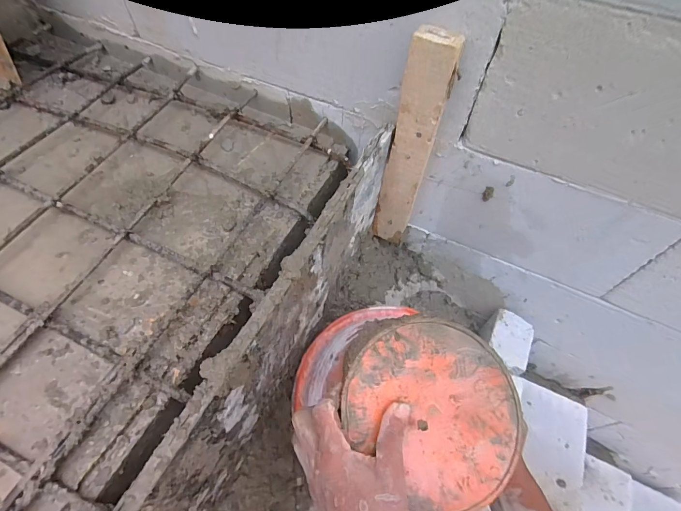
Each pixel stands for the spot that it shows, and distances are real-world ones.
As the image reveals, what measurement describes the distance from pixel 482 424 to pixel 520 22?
1.415 feet

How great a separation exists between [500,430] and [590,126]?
36.7 cm

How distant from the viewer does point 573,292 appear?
25.79 inches

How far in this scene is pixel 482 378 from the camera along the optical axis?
386mm

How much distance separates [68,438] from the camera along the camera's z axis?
1.144ft

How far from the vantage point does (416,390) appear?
1.242 feet

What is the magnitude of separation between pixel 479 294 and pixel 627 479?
70.8 centimetres

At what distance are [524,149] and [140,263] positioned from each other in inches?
21.33

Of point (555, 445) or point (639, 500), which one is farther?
point (639, 500)

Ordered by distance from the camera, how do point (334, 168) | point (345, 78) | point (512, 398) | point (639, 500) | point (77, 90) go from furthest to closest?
point (639, 500) → point (77, 90) → point (334, 168) → point (345, 78) → point (512, 398)

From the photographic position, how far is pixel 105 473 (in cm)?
35.8

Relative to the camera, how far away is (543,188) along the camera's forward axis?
1.728 ft

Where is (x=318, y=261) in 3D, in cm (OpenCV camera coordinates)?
(-2.6, 0.7, 44.2)

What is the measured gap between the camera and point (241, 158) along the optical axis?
0.602 meters

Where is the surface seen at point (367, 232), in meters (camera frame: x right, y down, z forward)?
(0.051, -0.043, 0.673)

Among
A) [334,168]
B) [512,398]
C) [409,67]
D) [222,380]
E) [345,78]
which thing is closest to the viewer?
[222,380]

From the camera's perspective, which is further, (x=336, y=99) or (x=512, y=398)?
(x=336, y=99)

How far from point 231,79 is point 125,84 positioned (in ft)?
0.683

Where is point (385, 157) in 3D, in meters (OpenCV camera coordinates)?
(0.069, -0.149, 0.552)

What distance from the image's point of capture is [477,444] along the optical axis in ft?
1.202

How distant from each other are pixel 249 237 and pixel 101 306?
20.1 cm

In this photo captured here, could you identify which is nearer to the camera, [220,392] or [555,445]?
[220,392]

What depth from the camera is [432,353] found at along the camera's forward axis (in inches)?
15.38
